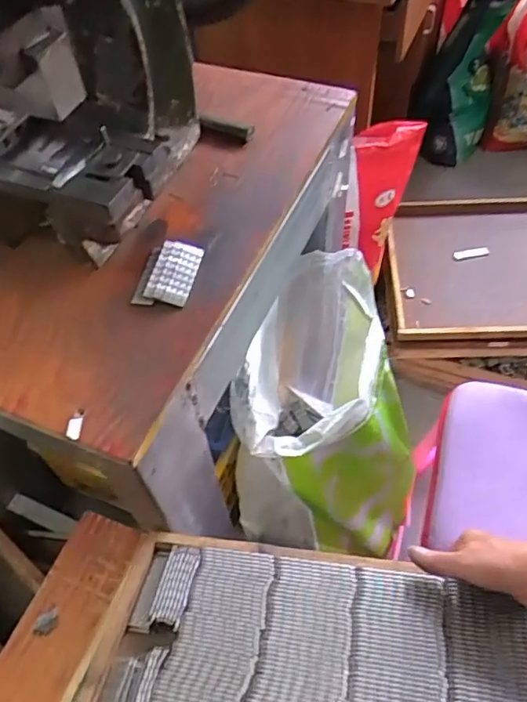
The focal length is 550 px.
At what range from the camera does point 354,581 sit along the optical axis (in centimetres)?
52.9

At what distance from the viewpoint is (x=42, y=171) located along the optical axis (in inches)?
20.86

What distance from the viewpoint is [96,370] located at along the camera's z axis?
1.633 feet

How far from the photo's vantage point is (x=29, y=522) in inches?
41.11

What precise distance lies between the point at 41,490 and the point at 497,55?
1837 mm

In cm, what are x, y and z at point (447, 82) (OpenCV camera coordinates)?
(63.0, -92.0, 189.4)

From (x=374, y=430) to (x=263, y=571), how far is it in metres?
0.297

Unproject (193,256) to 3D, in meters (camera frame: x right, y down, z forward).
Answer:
(-0.075, -0.100, 0.588)

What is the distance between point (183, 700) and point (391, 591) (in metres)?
0.206

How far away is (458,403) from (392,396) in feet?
0.325

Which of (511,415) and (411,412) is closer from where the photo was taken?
(511,415)

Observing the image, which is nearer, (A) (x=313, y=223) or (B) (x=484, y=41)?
(A) (x=313, y=223)

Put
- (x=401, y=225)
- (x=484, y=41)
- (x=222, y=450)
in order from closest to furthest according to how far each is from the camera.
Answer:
(x=222, y=450), (x=401, y=225), (x=484, y=41)

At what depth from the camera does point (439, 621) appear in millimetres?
492

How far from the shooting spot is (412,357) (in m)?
1.255

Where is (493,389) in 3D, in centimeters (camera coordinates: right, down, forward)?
(32.8, 5.5, 78.8)

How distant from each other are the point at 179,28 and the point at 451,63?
59.05 inches

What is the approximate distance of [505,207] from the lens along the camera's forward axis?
56.06 inches

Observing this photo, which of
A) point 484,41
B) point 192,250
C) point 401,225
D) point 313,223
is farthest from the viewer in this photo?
point 484,41

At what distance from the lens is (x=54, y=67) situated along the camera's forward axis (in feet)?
1.514

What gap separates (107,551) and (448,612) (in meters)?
0.375

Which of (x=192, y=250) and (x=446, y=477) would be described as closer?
(x=192, y=250)

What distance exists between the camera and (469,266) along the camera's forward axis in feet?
4.328
